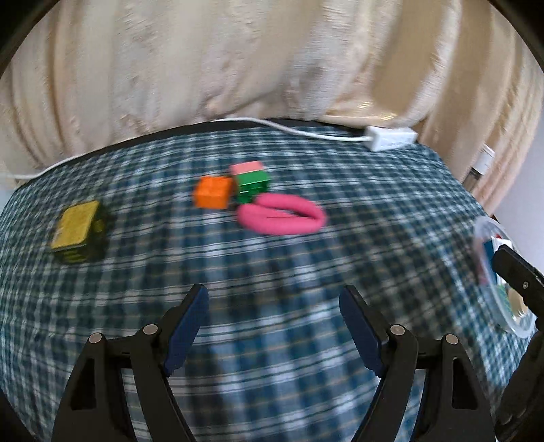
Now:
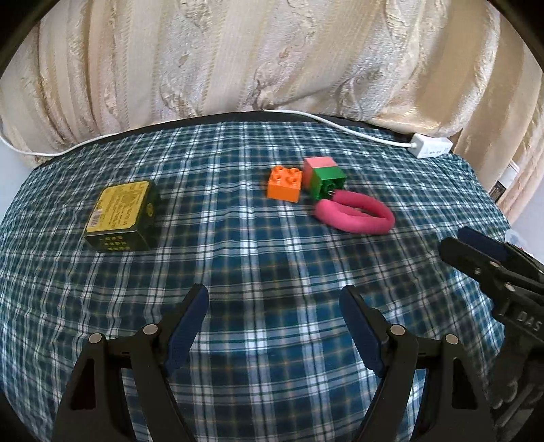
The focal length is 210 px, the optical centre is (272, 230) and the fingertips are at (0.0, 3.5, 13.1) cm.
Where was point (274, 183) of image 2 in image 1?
[200, 194]
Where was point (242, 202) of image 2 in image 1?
[173, 214]
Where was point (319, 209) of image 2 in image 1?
[240, 214]
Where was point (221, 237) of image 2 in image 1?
[153, 246]
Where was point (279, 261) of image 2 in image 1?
[201, 266]
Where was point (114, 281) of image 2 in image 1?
[73, 288]
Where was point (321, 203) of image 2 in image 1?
[242, 208]
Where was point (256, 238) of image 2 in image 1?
[183, 246]
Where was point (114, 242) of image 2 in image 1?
[73, 255]
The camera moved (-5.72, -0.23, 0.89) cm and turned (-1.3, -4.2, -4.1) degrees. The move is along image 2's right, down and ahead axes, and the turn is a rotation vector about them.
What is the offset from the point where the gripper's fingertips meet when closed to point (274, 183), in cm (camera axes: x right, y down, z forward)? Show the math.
Same point in image 1: (200, 194)
Lens distortion: small
Without the rotation = (200, 194) rotated by (1.3, 4.2, 4.1) degrees = (219, 185)
Parallax in x = 219 - 274 = -55 px
Pixels from centre = 219 - 272 = -53 px
Depth = (focal length × move right - pixels from centre × move ahead) / parallax = (210 × (-5.72) - (-53) × 0.89) / (-55) = (-1201.2 - (-47.17)) / (-55) = -1154.03 / (-55) = 21.0 cm
Right of the camera = (x - centre x) × depth / focal length = (274 - 272) × 21.0 / 210 = 0.2 cm
Down from the camera = (y - centre y) × depth / focal length = (183 - 230) × 21.0 / 210 = -4.7 cm
Offset = (right, down, depth) - fingertips = (0.2, -4.7, 21.0) - (0.0, 3.5, 13.1) = (0.2, -8.2, 7.9) cm
Would closing now pinch that exact spot? no
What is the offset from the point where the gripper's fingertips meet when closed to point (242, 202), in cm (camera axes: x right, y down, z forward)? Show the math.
Same point in image 1: (173, 214)
Lens distortion: too large to triangulate
Estimated depth ≈ 20.5 cm
Right of the camera = (x - centre x) × depth / focal length = (242 - 272) × 20.5 / 210 = -2.9 cm
Down from the camera = (y - centre y) × depth / focal length = (202 - 230) × 20.5 / 210 = -2.7 cm
Offset = (right, down, depth) - fingertips = (-2.9, -2.7, 20.5) - (0.0, 3.5, 13.1) = (-2.9, -6.2, 7.4) cm
Would closing now pinch that exact spot? no
